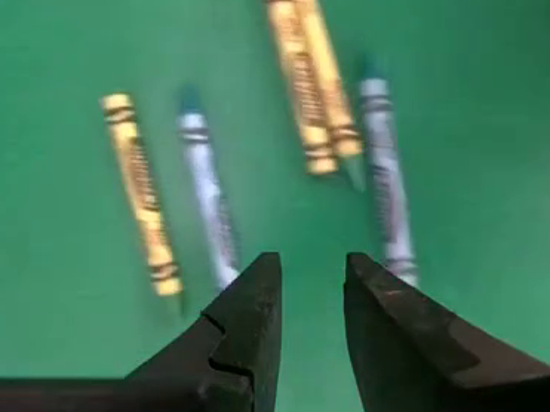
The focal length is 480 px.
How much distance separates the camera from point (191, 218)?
186mm

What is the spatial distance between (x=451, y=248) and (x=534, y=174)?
43 millimetres

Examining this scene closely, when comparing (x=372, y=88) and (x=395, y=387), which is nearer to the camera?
(x=395, y=387)

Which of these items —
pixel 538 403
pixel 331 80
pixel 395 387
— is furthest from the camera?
pixel 331 80

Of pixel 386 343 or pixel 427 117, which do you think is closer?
pixel 386 343

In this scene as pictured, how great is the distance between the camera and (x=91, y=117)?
0.188 meters

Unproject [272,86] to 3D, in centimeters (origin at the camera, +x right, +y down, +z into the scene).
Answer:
(-0.1, -4.6, 18.6)

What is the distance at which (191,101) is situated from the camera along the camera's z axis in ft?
0.612

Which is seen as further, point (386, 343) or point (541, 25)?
point (541, 25)

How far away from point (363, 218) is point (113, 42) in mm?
120

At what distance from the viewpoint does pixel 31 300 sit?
7.40 inches

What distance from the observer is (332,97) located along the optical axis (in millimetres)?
179

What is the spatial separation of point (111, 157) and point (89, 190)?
0.015 m

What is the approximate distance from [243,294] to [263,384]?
16mm

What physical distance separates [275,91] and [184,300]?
0.088m

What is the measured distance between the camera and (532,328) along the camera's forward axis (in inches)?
7.20

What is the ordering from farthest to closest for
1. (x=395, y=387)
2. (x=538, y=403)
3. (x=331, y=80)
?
(x=331, y=80) > (x=395, y=387) > (x=538, y=403)

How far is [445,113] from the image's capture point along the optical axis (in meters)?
0.184

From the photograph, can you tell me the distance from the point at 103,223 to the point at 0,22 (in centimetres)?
9.0

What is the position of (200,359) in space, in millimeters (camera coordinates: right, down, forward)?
(-10, 20, 62)

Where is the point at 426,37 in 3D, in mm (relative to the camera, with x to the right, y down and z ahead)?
(58, -65, 184)

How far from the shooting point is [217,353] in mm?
64

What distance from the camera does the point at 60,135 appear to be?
188 mm
